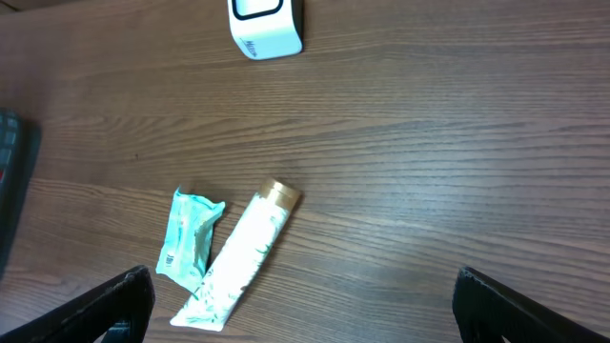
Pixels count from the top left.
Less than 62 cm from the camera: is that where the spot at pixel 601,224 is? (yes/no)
yes
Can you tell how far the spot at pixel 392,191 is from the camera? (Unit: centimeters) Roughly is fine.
around 36 cm
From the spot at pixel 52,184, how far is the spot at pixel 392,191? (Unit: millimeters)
around 602 mm
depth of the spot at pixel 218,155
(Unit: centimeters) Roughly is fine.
around 45 cm
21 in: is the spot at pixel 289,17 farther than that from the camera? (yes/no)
no
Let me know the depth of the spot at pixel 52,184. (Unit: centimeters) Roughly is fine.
around 57 cm
